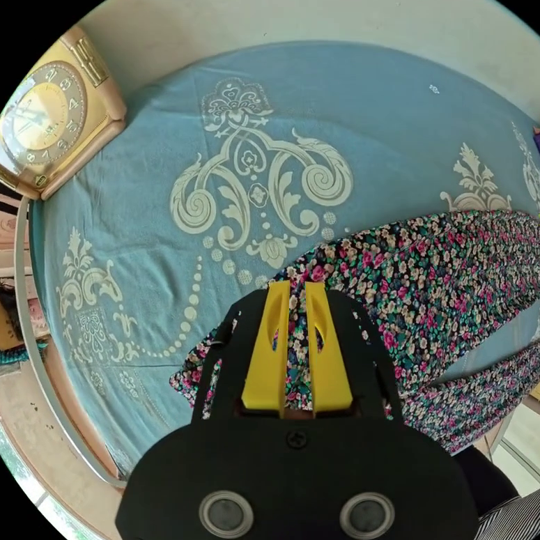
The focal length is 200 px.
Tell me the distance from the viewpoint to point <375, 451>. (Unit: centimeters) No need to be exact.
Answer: About 3 centimeters
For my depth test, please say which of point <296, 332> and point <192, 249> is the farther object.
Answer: Point <192, 249>
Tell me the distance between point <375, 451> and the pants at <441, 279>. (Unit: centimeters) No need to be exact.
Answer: About 25 centimeters
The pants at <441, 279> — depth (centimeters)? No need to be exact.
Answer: About 19 centimeters
